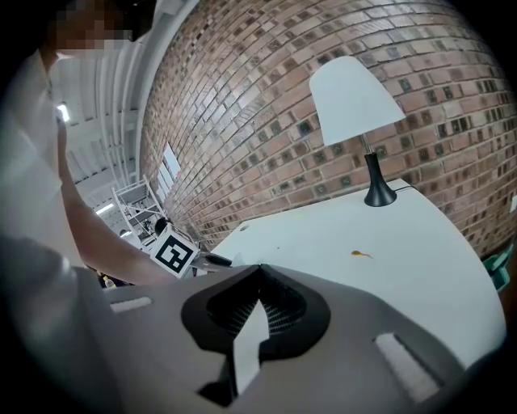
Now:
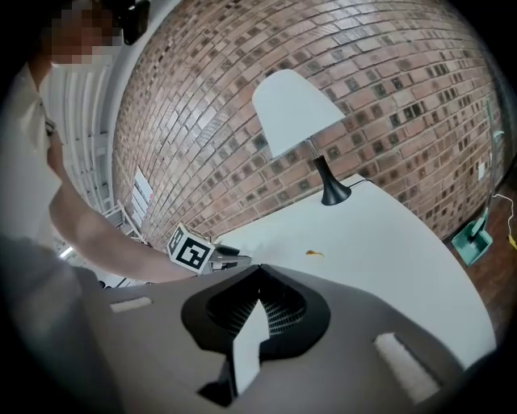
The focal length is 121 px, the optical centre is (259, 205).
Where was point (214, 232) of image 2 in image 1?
[239, 217]
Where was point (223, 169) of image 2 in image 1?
[260, 152]
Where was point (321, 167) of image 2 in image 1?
[372, 165]
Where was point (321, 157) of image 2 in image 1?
[374, 154]
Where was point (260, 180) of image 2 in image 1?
[299, 169]
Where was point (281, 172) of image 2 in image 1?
[323, 164]
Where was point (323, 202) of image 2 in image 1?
[366, 202]
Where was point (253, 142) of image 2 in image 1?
[297, 128]
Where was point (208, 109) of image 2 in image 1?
[251, 88]
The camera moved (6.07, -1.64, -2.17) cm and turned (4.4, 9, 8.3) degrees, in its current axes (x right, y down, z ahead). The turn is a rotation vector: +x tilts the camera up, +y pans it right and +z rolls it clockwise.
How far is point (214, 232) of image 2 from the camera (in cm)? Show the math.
Same point in image 1: (239, 217)
Lens distortion: small
With the camera's turn undone = (239, 217) rotated by (-4.4, -9, -8.3) degrees = (221, 231)
Parallax in x = 221 - 214 = 7 px, too small to triangulate
Estimated depth: about 78.0 cm
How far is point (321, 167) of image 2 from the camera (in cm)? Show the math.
Same point in image 1: (372, 165)
Lens distortion: too large to triangulate
Estimated depth: about 31.2 cm
